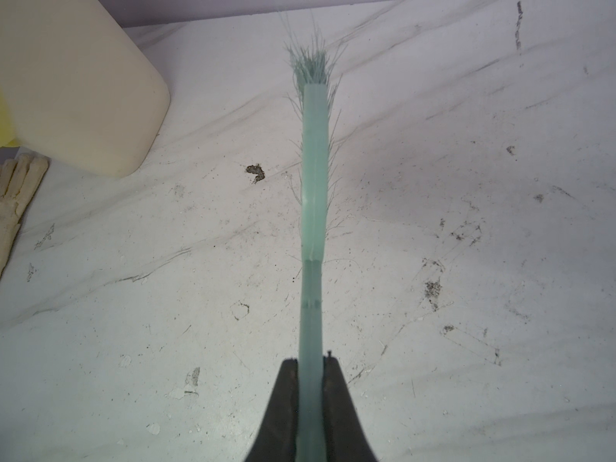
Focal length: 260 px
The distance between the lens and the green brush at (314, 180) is 3.8 inches.
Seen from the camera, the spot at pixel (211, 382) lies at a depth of 11.7 inches.
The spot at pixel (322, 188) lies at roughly 3.8 inches from the camera.
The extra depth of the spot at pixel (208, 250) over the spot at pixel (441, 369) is 3.6 inches.
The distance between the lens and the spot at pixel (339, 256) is 11.8 inches.
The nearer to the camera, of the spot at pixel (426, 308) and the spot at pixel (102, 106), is the spot at pixel (426, 308).
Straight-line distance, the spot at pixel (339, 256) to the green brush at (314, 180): 8.3 inches.
